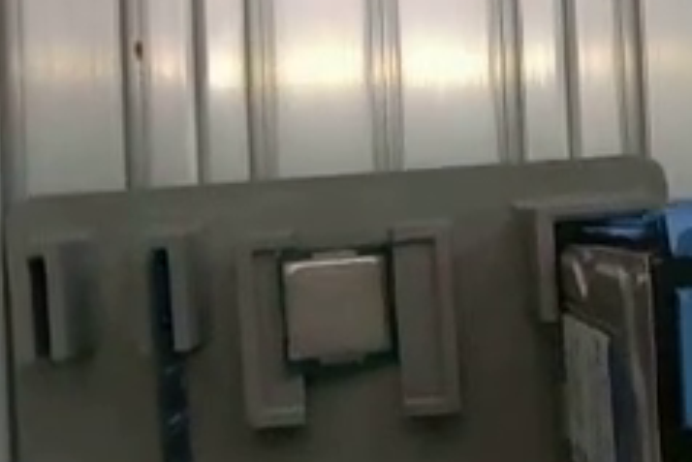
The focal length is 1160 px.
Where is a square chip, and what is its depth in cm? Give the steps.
Position in the image: (332, 306)
Endpoints: (333, 254), (340, 364)
Span in the image = √((340 − 333)² + (364 − 254)²) = 110 px
True span ≈ 3.4 cm
Distance = focal length × true span / span in the image = 1160 × 3.4 / 110 = 35.9 cm
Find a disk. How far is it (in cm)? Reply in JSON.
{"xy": [644, 414], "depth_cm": 22.5}
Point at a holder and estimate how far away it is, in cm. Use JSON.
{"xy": [109, 446], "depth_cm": 35.8}
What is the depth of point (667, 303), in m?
0.215
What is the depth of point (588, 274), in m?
0.280
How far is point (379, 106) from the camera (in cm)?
37.5
